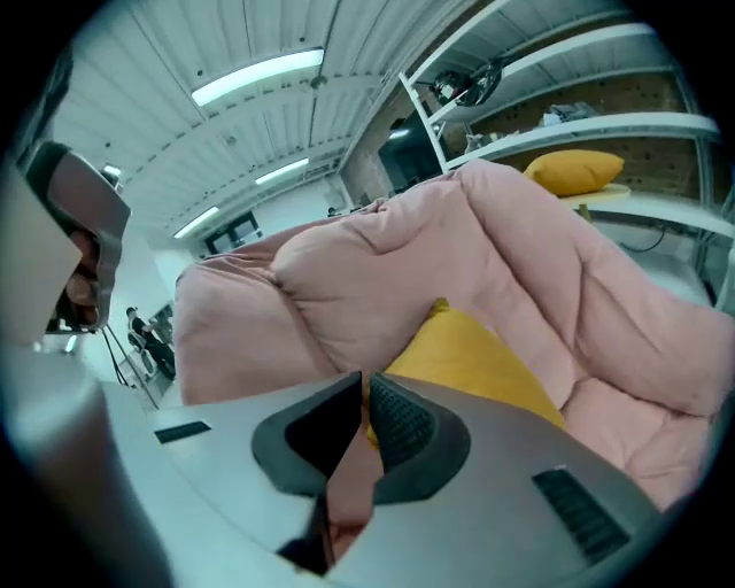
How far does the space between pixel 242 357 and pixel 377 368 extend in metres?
0.144

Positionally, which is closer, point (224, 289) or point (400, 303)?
point (224, 289)

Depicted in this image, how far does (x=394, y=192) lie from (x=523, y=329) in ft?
9.406

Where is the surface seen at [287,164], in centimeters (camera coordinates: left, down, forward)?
(169.0, -264.3, 300.8)

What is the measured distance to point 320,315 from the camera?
0.635 ft

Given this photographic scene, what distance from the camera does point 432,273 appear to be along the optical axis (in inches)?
9.24

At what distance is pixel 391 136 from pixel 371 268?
98.96 inches

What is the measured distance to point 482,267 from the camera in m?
0.262

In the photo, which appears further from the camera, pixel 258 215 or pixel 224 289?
pixel 258 215

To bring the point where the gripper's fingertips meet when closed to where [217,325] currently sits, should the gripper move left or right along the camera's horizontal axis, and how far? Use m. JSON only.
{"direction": "left", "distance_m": 0.131}

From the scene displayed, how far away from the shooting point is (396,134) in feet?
5.587

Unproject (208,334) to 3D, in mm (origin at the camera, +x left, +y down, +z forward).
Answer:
(143, 40, 121)

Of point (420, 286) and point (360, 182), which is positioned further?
point (360, 182)

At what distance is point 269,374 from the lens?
0.133m

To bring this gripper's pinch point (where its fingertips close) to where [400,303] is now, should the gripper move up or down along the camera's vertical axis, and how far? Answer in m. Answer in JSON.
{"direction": "up", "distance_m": 0.035}

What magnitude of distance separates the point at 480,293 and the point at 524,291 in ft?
0.342

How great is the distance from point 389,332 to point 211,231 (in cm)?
606.2

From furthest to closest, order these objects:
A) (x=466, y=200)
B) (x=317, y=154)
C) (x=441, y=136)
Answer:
(x=317, y=154)
(x=441, y=136)
(x=466, y=200)

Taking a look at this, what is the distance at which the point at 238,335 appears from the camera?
0.135m

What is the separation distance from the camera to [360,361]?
0.629 ft

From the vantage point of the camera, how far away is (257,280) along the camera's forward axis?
185 mm

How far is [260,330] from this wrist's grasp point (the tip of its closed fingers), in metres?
0.106

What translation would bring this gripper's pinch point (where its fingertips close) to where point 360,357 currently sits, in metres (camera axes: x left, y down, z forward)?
(0.002, 0.025, 0.086)

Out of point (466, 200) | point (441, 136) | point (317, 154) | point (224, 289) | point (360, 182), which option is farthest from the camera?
point (360, 182)

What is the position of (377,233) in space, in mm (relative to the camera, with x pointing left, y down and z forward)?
(-12, -71, 214)

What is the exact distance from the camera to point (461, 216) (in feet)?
0.865
